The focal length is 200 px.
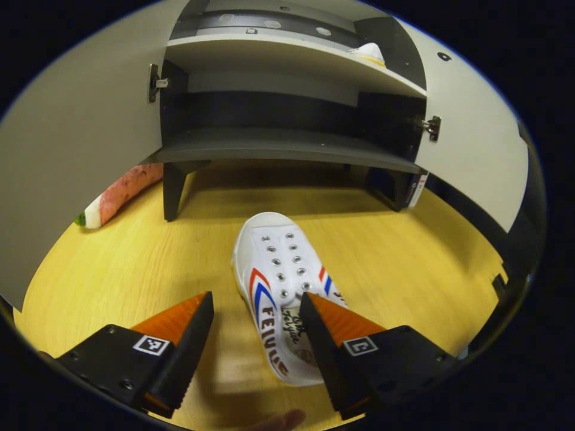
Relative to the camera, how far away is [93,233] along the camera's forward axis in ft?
0.604

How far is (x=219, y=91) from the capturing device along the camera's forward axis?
32.8 centimetres

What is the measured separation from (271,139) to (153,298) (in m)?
0.280

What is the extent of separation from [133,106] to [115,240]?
0.209 m

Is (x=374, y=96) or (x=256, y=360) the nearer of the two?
(x=256, y=360)

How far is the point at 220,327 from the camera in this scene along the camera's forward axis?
13.7 centimetres

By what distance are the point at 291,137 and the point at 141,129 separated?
0.240 m

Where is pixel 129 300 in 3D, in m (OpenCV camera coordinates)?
(-0.159, 0.102, 0.128)

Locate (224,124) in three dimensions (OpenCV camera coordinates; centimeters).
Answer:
(-13.9, -24.5, 38.7)

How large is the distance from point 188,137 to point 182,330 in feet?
0.939

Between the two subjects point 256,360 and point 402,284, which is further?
point 402,284

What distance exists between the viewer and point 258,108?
0.383 metres

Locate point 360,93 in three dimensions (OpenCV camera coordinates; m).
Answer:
(0.223, -0.383, 0.405)

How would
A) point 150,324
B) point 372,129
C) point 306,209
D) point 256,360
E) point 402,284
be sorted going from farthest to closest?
1. point 372,129
2. point 306,209
3. point 402,284
4. point 256,360
5. point 150,324

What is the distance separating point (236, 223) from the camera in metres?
0.266

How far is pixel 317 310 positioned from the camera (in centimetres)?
11.6

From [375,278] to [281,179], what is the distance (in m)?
0.290

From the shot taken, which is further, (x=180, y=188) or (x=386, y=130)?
(x=386, y=130)

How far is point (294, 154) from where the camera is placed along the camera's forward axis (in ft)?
0.736

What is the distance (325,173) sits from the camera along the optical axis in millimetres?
471

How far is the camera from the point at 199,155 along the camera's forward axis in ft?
0.628

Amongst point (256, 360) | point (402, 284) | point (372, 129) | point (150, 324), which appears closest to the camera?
point (150, 324)

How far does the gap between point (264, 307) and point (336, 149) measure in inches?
9.97
